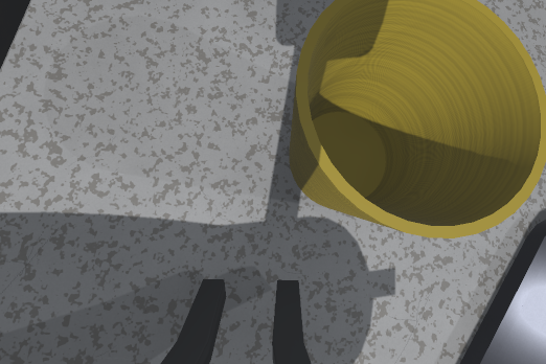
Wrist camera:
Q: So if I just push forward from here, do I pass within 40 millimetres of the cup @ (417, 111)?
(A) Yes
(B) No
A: B
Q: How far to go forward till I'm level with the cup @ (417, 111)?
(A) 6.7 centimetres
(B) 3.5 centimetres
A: B
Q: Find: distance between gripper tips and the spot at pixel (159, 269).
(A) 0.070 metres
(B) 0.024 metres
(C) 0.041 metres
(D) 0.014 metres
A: C
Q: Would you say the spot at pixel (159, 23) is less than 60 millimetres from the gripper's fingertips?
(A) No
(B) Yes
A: A
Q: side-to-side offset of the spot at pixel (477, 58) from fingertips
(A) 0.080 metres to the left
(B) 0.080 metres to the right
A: B
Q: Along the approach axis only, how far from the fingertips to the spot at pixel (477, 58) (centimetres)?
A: 1.1 centimetres
